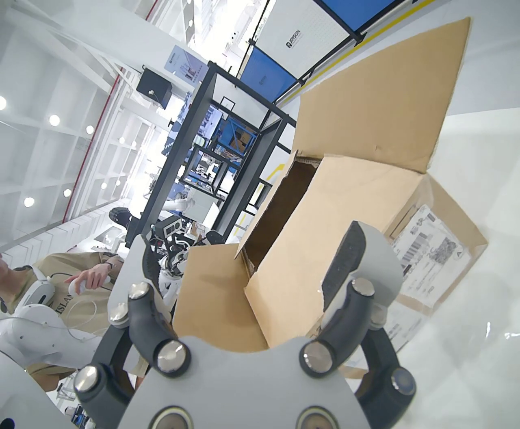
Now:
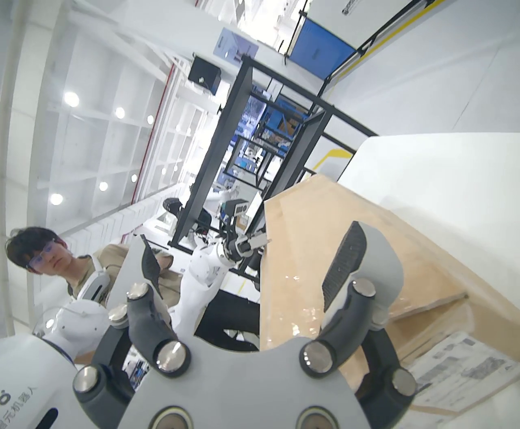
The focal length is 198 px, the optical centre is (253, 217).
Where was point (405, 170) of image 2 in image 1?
hidden
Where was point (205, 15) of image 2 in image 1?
[156, 29]
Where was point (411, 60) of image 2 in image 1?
hidden
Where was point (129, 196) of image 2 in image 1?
[60, 213]
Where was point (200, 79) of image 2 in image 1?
[150, 92]
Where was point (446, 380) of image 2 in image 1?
[419, 263]
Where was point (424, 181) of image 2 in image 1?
hidden
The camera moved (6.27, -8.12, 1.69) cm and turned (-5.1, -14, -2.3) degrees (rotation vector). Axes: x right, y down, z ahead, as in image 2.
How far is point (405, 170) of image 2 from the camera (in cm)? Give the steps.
Match in image 1: hidden, so can't triangulate
Depth by eye ≈ 37.3 cm
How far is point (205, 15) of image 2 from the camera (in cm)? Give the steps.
Match in image 1: (156, 29)
Lens distortion: too large to triangulate
Depth by eye ≈ 309.3 cm
